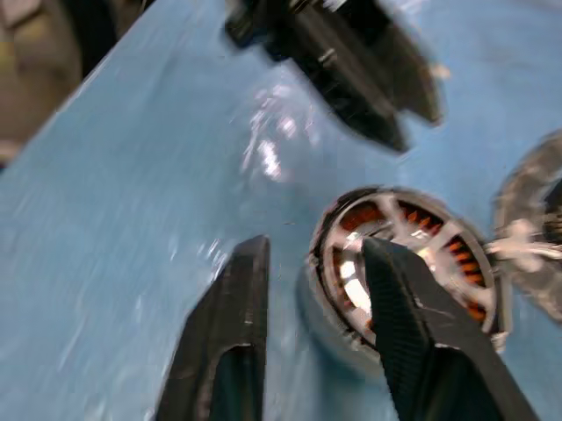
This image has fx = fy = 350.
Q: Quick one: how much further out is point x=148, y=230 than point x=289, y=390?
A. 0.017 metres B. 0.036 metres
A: B
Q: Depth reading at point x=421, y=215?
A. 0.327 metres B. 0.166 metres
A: B
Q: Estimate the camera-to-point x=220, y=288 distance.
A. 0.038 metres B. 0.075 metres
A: B
